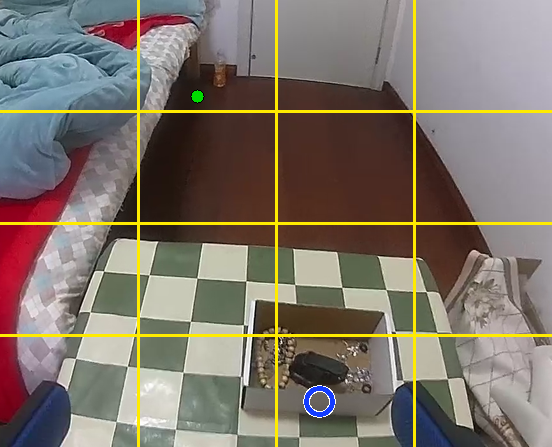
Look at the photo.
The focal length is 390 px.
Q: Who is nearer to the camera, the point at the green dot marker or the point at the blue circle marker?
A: point at the blue circle marker
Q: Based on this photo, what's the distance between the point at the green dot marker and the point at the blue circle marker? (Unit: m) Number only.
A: 1.98
